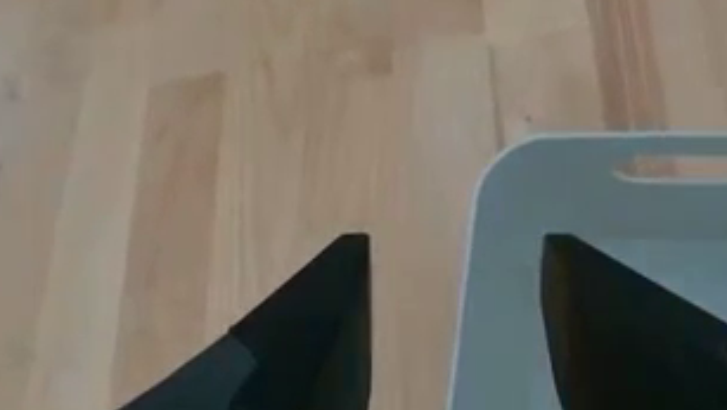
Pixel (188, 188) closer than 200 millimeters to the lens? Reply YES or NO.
NO.
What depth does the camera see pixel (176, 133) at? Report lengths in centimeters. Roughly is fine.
~40 centimeters.
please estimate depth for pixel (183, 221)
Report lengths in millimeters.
~378 millimeters.
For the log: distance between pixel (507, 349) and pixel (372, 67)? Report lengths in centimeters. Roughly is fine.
~16 centimeters.
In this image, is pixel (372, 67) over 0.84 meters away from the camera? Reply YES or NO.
NO.
